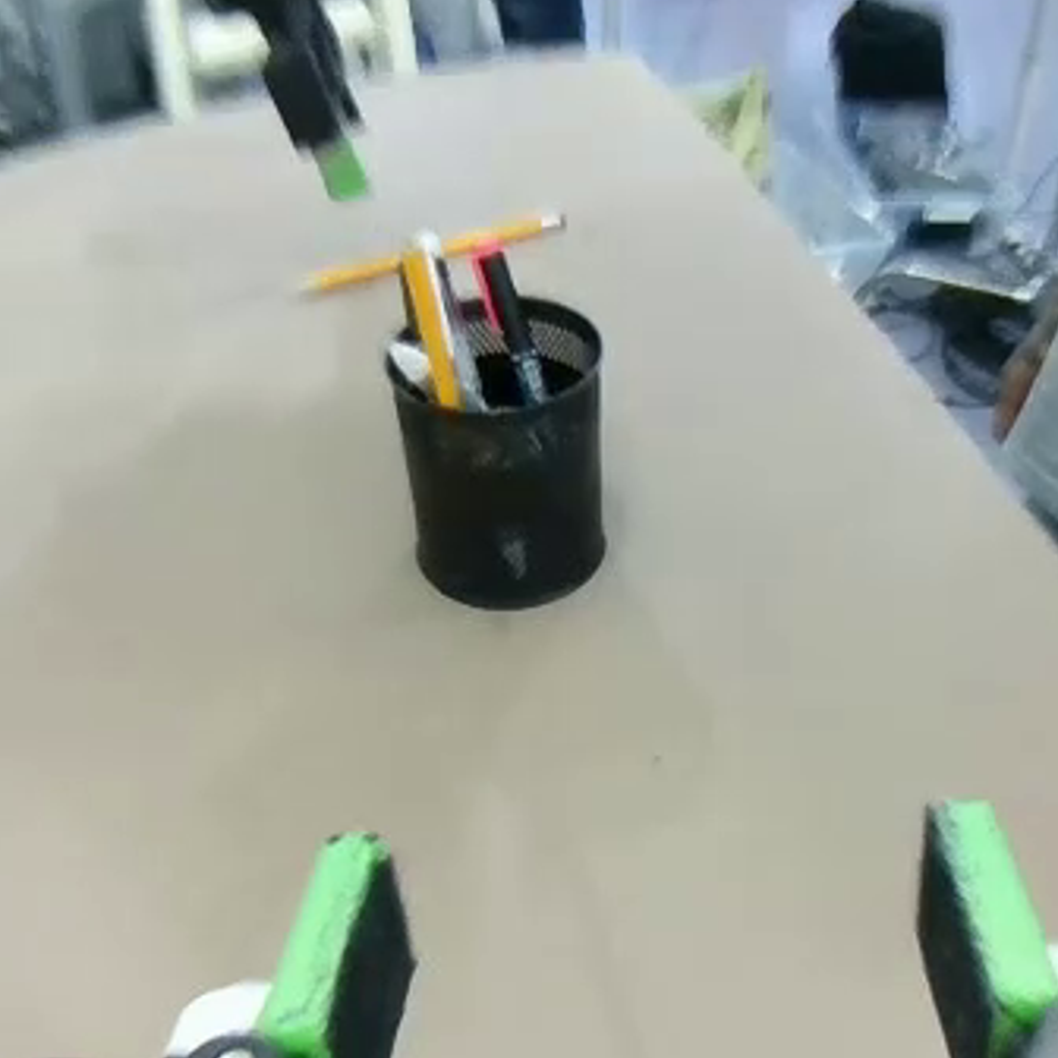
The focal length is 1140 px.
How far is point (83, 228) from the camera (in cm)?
70.5
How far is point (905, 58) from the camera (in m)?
2.595
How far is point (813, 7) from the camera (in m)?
3.654
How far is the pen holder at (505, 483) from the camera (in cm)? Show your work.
Actual size: about 11.0 cm
Opposite edges: (490, 323), (520, 605)
Apparent size = sqrt((520 - 490)^2 + (605 - 323)^2) = 284 px
Distance from the camera = focal length * actual size / apparent size = 1140 * 11.0 / 284 = 44.2 cm
